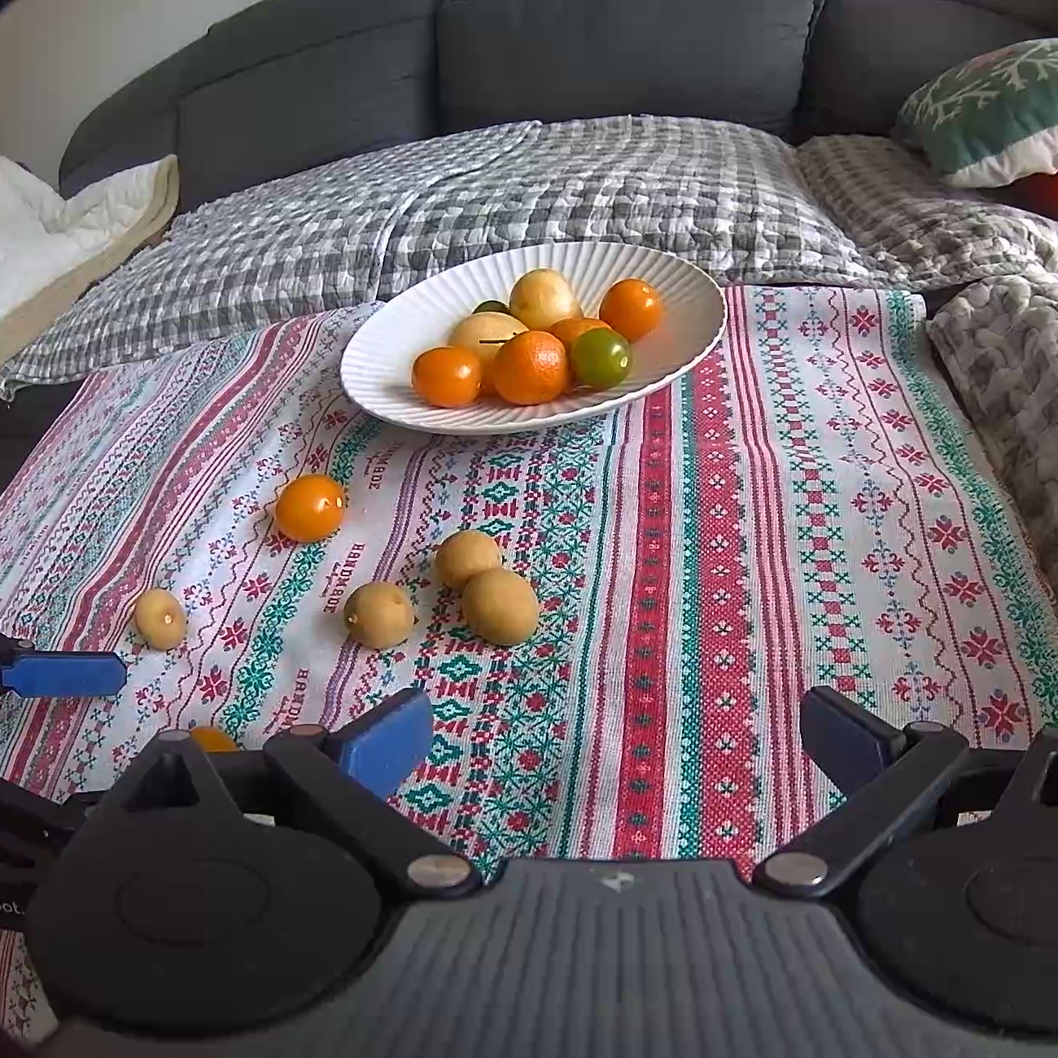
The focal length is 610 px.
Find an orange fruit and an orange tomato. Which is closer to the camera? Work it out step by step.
Orange fruit: at (528, 373), depth ~ 26.8 cm
Orange tomato: at (631, 306), depth ~ 29.7 cm
Compare the depths: 26.8 < 29.7
Closer: orange fruit
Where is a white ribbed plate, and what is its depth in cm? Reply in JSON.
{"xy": [415, 321], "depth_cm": 33.9}
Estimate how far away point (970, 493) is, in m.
0.235
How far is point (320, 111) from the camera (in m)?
0.715
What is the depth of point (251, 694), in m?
0.210
